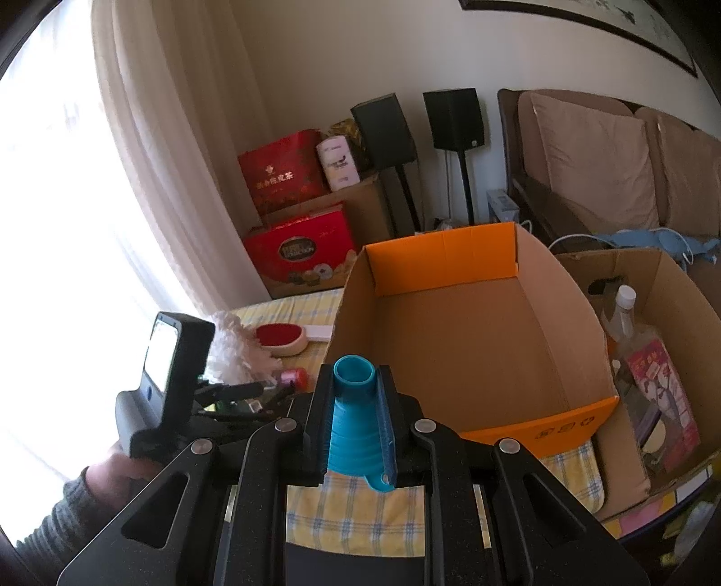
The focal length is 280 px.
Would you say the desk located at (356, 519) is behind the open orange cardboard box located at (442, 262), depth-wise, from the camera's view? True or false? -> false
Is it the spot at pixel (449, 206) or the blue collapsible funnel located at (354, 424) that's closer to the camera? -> blue collapsible funnel located at (354, 424)
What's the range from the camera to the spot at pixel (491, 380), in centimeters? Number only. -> 27.5
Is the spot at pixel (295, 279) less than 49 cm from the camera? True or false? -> false
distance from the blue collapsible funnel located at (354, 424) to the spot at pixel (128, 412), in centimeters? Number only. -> 17.5
